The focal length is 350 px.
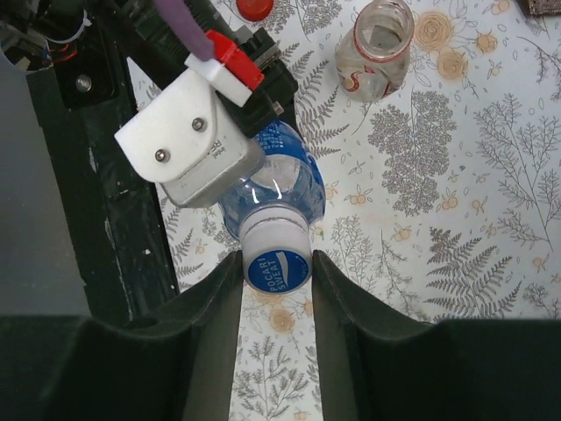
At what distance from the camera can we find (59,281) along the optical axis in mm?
438

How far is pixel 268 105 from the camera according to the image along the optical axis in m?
0.132

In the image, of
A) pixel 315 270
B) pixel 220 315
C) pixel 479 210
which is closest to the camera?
pixel 220 315

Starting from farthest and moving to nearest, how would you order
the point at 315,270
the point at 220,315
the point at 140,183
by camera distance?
the point at 140,183 → the point at 315,270 → the point at 220,315

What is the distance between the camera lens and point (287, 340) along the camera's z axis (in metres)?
0.404

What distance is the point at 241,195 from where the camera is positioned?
159 millimetres

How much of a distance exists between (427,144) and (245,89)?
0.301 meters

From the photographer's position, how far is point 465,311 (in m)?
0.375

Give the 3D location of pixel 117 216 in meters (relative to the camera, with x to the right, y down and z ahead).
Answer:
(-0.201, 0.002, 0.420)

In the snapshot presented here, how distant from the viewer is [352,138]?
374mm

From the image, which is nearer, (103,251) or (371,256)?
(371,256)

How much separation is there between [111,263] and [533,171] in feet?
1.604

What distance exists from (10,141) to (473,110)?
54.9cm

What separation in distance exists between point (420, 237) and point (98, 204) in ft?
1.248

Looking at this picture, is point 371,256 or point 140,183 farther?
point 140,183

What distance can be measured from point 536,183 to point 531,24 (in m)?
0.159

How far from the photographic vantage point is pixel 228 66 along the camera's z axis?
108 millimetres

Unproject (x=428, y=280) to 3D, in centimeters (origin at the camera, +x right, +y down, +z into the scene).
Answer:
(16.2, 7.2, 37.7)

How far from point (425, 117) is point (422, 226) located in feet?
0.380

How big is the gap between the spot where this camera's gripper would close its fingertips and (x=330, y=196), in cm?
24.3

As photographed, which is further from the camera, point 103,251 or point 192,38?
point 103,251

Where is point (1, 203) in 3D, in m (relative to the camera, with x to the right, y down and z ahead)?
(-0.362, -0.015, 0.441)

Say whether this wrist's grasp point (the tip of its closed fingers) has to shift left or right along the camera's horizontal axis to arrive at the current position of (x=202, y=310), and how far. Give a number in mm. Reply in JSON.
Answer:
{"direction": "left", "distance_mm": 18}

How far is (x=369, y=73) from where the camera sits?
31.8 cm

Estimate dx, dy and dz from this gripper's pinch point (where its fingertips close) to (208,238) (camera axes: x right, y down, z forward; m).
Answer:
(-0.084, 0.009, 0.256)

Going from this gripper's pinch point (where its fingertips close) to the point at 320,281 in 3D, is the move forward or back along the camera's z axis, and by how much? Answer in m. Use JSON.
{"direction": "back", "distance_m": 0.033}

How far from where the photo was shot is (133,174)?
16.30 inches
